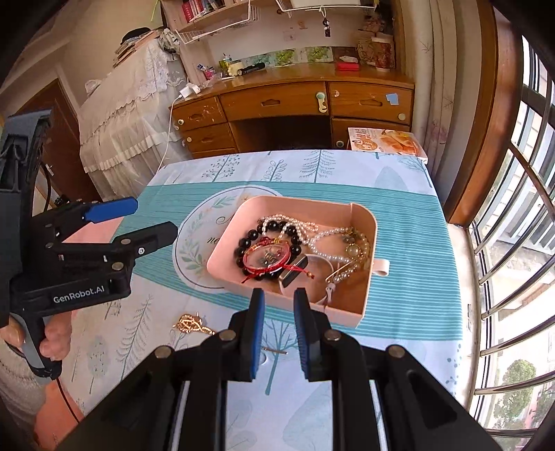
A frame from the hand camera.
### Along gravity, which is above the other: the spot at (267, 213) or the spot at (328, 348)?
The spot at (328, 348)

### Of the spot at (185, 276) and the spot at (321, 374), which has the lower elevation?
The spot at (185, 276)

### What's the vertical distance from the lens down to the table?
0.233 m

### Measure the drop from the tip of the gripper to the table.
0.110 m

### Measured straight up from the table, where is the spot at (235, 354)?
0.152 m

